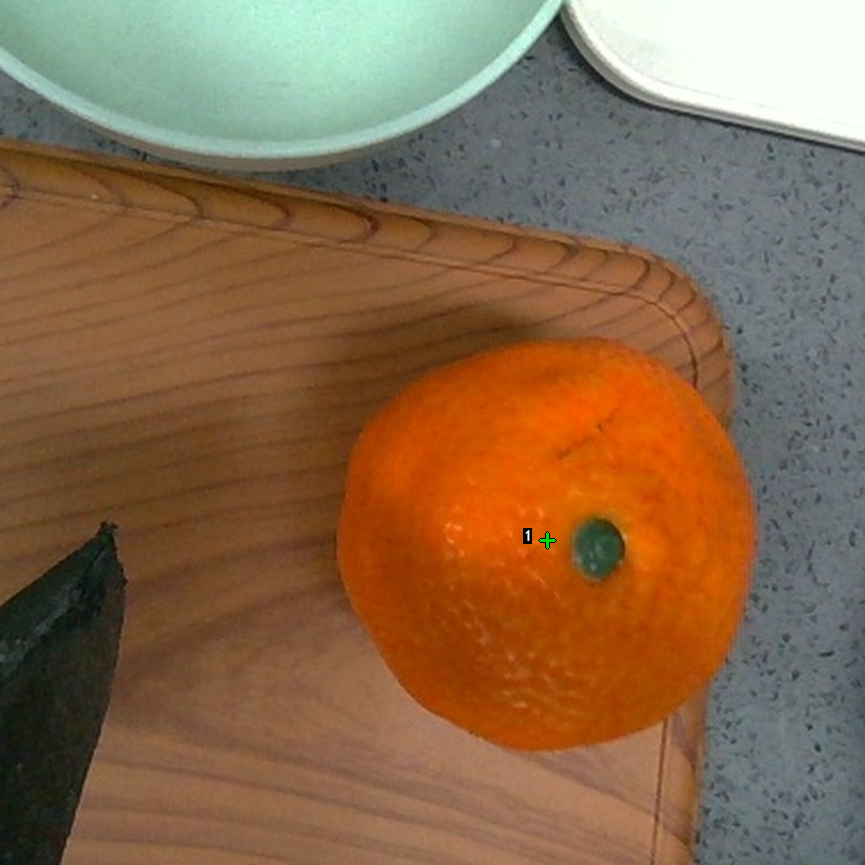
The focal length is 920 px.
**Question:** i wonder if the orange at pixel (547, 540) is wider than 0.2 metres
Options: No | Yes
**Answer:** No

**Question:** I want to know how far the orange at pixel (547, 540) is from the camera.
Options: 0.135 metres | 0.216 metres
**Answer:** 0.135 metres

